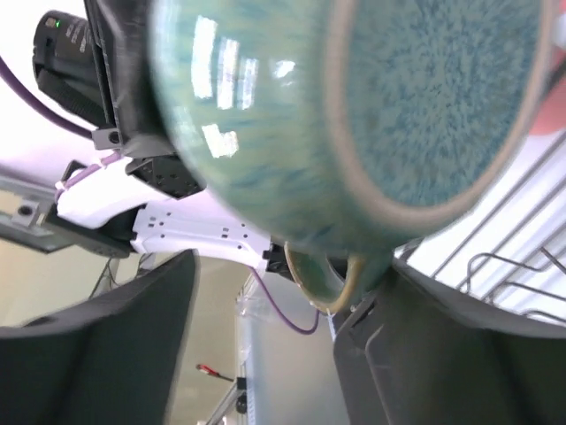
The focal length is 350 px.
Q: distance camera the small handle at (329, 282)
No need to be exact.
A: Roughly 147 mm from the viewpoint.
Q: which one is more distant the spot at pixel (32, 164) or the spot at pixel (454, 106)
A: The more distant is the spot at pixel (32, 164).
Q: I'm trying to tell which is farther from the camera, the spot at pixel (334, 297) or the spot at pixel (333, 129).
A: The spot at pixel (334, 297) is further away.
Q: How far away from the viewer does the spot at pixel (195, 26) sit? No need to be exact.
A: It's roughly 62 mm from the lens.
